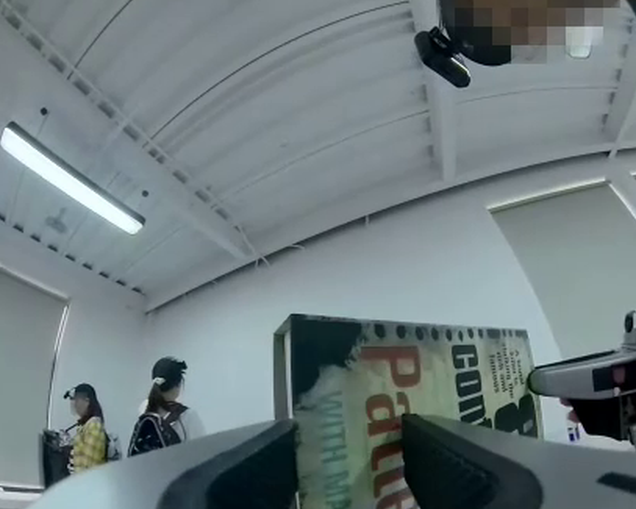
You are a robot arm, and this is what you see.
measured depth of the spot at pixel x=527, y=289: 45.8 in.
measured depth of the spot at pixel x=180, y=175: 66.7 in.
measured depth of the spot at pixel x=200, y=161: 64.3 in.
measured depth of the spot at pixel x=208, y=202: 76.3 in.
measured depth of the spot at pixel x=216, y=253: 97.9 in.
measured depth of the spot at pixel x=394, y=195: 71.1 in.
